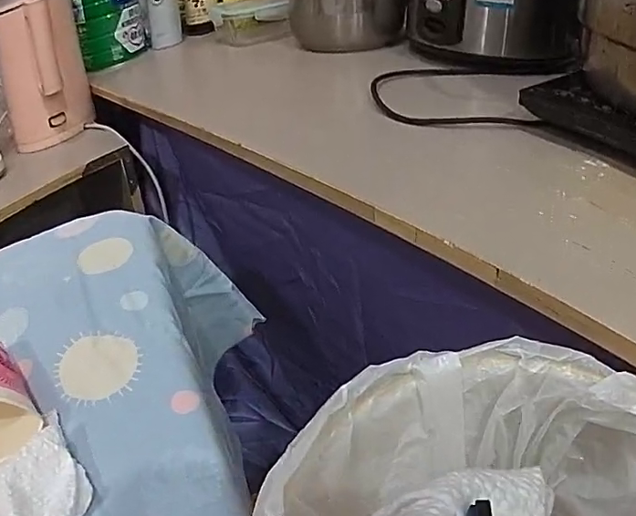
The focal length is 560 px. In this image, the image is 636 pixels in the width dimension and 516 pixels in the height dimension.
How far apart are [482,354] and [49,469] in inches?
10.12

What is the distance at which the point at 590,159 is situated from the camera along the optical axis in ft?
1.570

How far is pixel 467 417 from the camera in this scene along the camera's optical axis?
0.312 meters

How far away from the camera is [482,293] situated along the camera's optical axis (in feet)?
1.264

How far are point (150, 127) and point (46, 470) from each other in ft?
2.384

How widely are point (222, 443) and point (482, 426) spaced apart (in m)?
0.157

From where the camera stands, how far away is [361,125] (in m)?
0.560

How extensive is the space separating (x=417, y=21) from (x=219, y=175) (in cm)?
33.3

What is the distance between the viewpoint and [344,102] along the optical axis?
0.621 m

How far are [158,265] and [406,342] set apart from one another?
0.291m

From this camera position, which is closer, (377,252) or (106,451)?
(106,451)

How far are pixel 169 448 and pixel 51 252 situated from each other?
0.893 ft

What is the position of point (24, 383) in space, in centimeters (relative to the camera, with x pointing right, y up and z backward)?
(-20.3, -7.1, -33.7)

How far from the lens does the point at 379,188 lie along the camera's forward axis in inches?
17.69

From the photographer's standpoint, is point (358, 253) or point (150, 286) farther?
point (358, 253)

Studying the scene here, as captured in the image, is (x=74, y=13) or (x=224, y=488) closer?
(x=224, y=488)

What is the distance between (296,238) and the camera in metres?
0.695

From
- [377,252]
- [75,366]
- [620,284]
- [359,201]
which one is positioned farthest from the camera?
[377,252]

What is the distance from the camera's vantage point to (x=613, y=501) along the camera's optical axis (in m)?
0.287

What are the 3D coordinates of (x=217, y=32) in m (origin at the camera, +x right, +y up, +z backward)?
(-0.192, 0.397, -0.927)

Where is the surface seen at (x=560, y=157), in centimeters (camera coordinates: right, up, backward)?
(21.7, 10.0, -48.1)

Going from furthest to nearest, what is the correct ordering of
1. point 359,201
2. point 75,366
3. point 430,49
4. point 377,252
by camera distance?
point 430,49 > point 377,252 > point 359,201 > point 75,366

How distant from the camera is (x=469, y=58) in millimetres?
688
